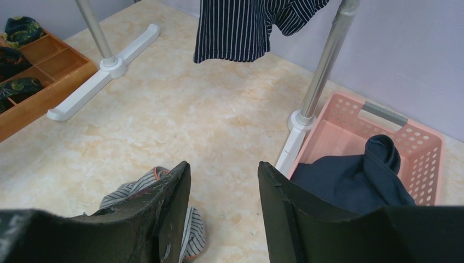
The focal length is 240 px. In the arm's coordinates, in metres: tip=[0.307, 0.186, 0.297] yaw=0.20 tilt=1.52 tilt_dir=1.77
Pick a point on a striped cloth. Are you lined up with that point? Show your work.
Striped cloth: at (193, 238)
Where the gripper would land, going straight down: (219, 254)
Error right in the image ~ -0.039 m
Error up in the image ~ 0.011 m
Image right, in the arm's axes = (cos(yaw), sin(yaw)) = (cos(0.20), sin(0.20)) = (0.980, 0.199)
Image up, in the arm's axes = (-sin(yaw), cos(yaw)) = (-0.199, 0.980)
Move = error right * image right + error up * image up = -0.039 * (0.980, 0.199) + 0.011 * (-0.199, 0.980) = (-0.040, 0.003) m
Goal = tip + move = (0.307, 0.186) + (-0.040, 0.003) = (0.267, 0.189) m
Length of the move = sqrt((-0.040)**2 + 0.003**2) = 0.040 m
Lined up (within 0.02 m)? 0.040 >= 0.02, so no
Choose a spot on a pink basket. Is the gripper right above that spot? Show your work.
Pink basket: at (350, 119)
Where the gripper would land, going straight down: (219, 254)
Error right in the image ~ 0.263 m
Error up in the image ~ 0.247 m
Image right, in the arm's axes = (cos(yaw), sin(yaw)) = (cos(0.20), sin(0.20)) = (0.980, 0.199)
Image up, in the arm's axes = (-sin(yaw), cos(yaw)) = (-0.199, 0.980)
Move = error right * image right + error up * image up = 0.263 * (0.980, 0.199) + 0.247 * (-0.199, 0.980) = (0.209, 0.294) m
Goal = tip + move = (0.307, 0.186) + (0.209, 0.294) = (0.516, 0.480) m
Length of the move = sqrt(0.209**2 + 0.294**2) = 0.361 m
Lined up (within 0.02 m)? 0.361 >= 0.02, so no
